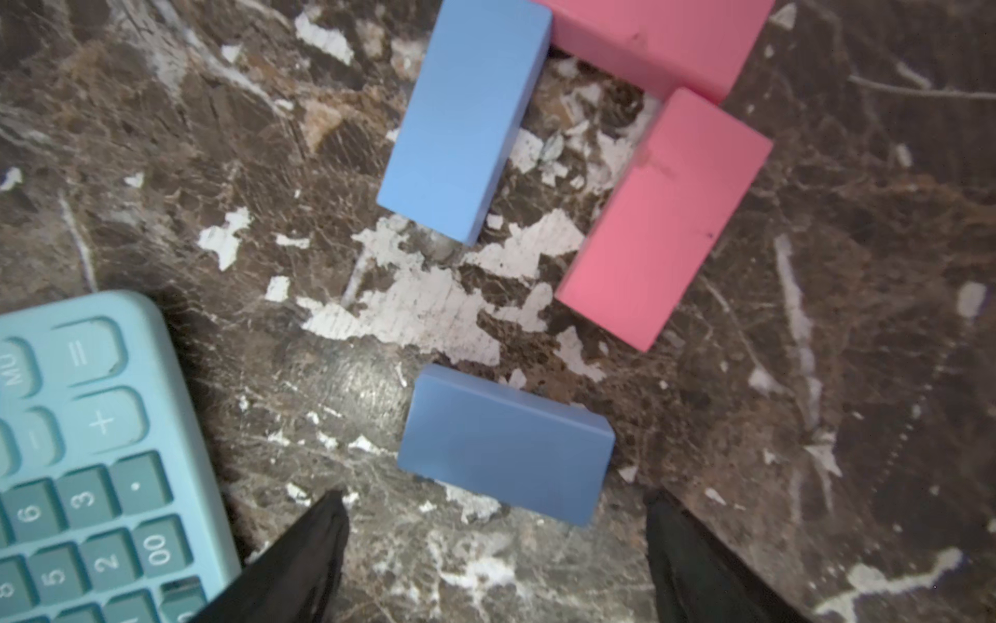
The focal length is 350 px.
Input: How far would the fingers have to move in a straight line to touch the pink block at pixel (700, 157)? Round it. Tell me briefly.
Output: Distance is 10 cm.
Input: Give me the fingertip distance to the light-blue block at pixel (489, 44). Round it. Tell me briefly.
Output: Around 12 cm, I'd say.
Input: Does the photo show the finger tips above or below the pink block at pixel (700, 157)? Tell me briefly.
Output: In the photo, the finger tips are below the pink block at pixel (700, 157).
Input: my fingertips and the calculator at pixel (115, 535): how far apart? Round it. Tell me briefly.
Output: 13 cm.
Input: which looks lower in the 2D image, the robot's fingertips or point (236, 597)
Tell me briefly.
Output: In the 2D image, point (236, 597) appears lower than the robot's fingertips.
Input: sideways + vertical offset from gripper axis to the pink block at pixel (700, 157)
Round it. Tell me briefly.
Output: Go 5 cm to the right and 8 cm up.
